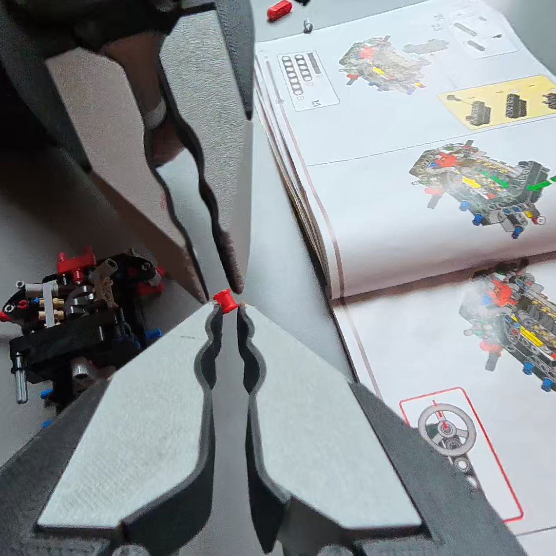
**Question:** Estimate the camera's range to the spot at pixel (333,465). I need it in mm. Just the number.
**Answer:** 72

**Question:** Looking at this photo, what's the depth of the spot at pixel (231,359) in mm? Just the number.
**Answer:** 211

**Question:** Figure out the depth difference between the spot at pixel (423,362) and the closer spot at pixel (234,208)
I need it in mm. Just the number.
**Answer:** 50

**Question:** Okay, how far behind the spot at pixel (83,13) does the spot at pixel (467,48) sit in mm? Just the number.
**Answer:** 206

**Question:** Give me the range from the camera to the spot at pixel (356,537). I need it in mm. Just the number.
**Answer:** 59

